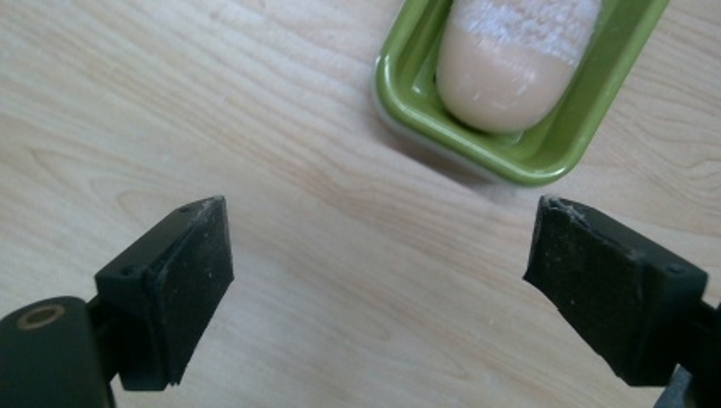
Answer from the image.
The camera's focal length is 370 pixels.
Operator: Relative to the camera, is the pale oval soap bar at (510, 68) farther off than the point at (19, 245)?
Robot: no
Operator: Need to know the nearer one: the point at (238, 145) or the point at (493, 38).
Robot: From the camera's viewpoint, the closer of the point at (238, 145) and the point at (493, 38) is the point at (493, 38).
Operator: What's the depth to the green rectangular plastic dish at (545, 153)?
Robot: The depth of the green rectangular plastic dish at (545, 153) is 159 mm.
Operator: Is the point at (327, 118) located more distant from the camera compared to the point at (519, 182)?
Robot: yes
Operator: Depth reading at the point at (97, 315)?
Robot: The camera sees the point at (97, 315) at a depth of 63 mm.
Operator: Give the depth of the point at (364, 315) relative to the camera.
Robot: Along the camera's viewing axis, the point at (364, 315) is 192 mm out.
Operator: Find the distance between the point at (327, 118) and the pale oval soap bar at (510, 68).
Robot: distance from the point at (327, 118) to the pale oval soap bar at (510, 68) is roughly 83 mm
